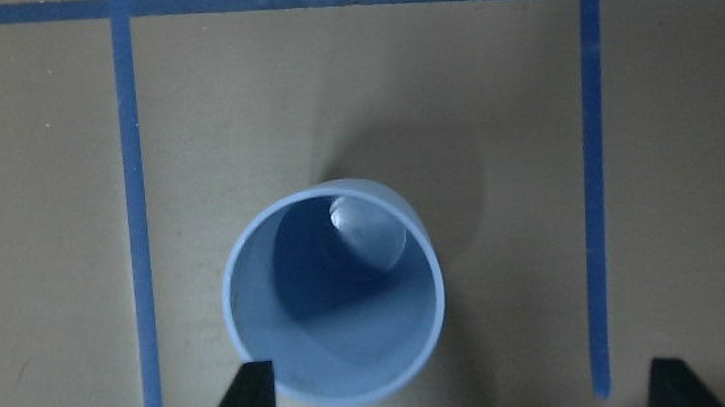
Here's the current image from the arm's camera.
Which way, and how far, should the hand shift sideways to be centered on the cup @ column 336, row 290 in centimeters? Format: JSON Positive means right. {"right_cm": -5.3}
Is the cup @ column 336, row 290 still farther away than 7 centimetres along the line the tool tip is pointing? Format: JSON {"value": true}
